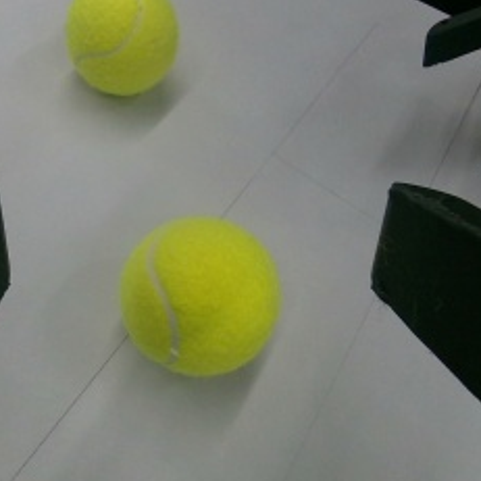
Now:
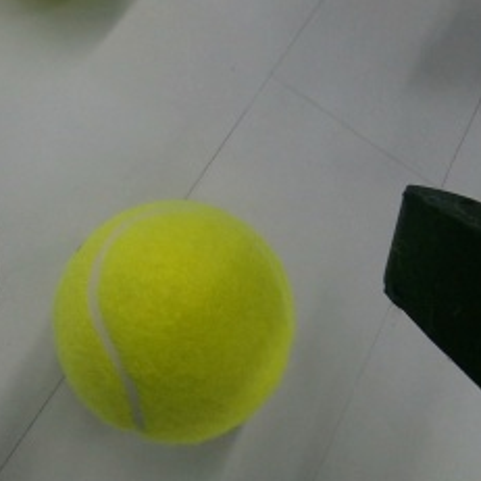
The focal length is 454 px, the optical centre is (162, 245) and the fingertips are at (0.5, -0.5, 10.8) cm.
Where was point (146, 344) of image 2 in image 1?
[183, 285]
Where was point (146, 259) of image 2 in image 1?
[184, 239]
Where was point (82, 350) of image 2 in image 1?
[140, 295]
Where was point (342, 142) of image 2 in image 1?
[326, 201]
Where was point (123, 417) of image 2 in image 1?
[165, 341]
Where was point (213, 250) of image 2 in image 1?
[227, 238]
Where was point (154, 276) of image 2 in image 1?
[189, 247]
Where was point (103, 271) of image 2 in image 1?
[156, 248]
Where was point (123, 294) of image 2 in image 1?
[169, 258]
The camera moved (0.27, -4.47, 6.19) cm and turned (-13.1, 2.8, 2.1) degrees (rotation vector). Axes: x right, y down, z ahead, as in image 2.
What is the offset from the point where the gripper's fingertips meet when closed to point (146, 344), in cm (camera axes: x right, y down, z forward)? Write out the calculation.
In image 1: (183, 285)
Lens distortion: small
With the camera's turn undone = (183, 285) rotated by (13.1, -2.8, -2.1) degrees = (160, 180)
Shift in y = 180 - 344 = -164 px
Pixels from centre = 180 - 245 = -65 px
Depth = (focal length × move down - pixels from centre × move ahead) / shift = (454 × (-4.47) - (-65) × 6.19) / (-164) = (-2029.38 - (-402.35)) / (-164) = -1627.03 / (-164) = 9.9 cm
Right of the camera = (x - centre x) × depth / focal length = (146 - 162) × 9.9 / 454 = -0.3 cm
Down from the camera = (y - centre y) × depth / focal length = (344 - 245) × 9.9 / 454 = 2.2 cm
From the fingertips = (right, down, depth) - fingertips = (-0.3, 2.2, 9.9) - (0.5, -0.5, 10.8) = (-0.8, 2.7, -0.9) cm
Between the fingers? no
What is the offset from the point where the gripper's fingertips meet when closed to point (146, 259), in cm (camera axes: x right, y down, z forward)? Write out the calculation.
In image 1: (184, 239)
Lens distortion: small
With the camera's turn undone = (184, 239) rotated by (13.1, -2.8, -2.1) degrees = (160, 133)
Shift in y = 133 - 259 = -126 px
Pixels from centre = 133 - 245 = -112 px
Depth = (focal length × move down - pixels from centre × move ahead) / shift = (454 × (-4.47) - (-112) × 6.19) / (-126) = (-2029.38 - (-693.28)) / (-126) = -1336.1 / (-126) = 10.6 cm
Right of the camera = (x - centre x) × depth / focal length = (146 - 162) × 10.6 / 454 = -0.4 cm
Down from the camera = (y - centre y) × depth / focal length = (259 - 245) × 10.6 / 454 = 0.3 cm
From the fingertips = (right, down, depth) - fingertips = (-0.4, 0.3, 10.6) - (0.5, -0.5, 10.8) = (-0.9, 0.8, -0.2) cm
Between the fingers? yes
